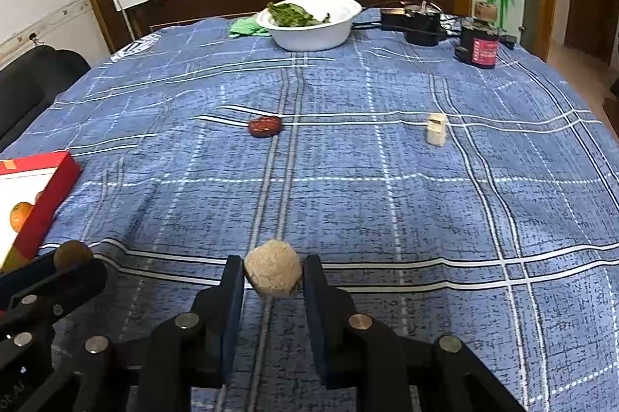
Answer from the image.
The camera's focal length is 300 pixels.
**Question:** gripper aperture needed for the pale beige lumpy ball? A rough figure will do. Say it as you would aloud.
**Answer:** twenty-two millimetres

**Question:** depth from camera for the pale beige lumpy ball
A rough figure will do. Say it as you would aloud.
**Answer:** one hundred eleven millimetres

